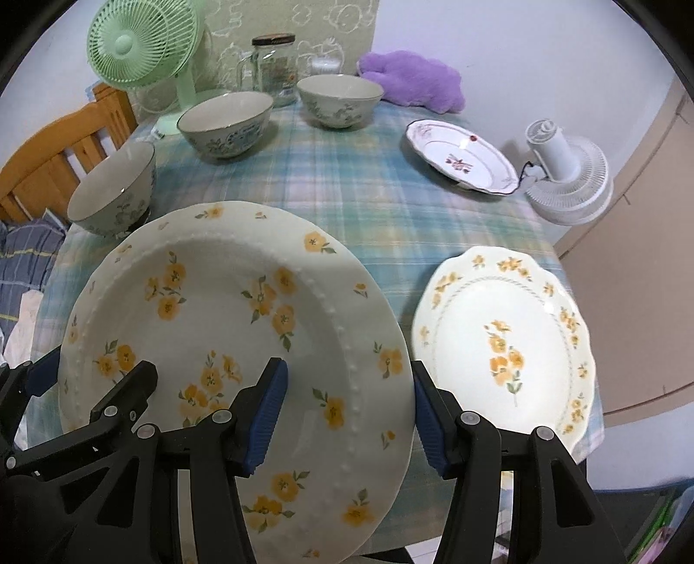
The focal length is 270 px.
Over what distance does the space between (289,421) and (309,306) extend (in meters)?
0.056

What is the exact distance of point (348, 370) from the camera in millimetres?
105

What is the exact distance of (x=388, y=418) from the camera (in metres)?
0.096

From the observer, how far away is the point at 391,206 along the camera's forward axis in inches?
10.94

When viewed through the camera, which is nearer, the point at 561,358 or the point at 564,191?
the point at 561,358

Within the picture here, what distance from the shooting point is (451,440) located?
0.068m

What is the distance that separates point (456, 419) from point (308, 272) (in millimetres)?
85

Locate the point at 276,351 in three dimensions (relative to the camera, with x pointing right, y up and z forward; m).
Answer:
(-0.034, -0.027, 0.127)

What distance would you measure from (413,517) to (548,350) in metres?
0.197

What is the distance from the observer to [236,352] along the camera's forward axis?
0.423 ft

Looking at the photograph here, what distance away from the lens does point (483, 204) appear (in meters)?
0.303

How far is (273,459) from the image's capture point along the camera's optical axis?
0.354ft

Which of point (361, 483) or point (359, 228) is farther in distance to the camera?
point (359, 228)

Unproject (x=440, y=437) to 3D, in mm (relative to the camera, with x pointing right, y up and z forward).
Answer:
(29, -43, 71)

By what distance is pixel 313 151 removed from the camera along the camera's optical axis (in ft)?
1.024

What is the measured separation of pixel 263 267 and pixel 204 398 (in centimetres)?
7.7

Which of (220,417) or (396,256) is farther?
(396,256)

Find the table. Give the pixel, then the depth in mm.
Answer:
[347, 203], 272 mm
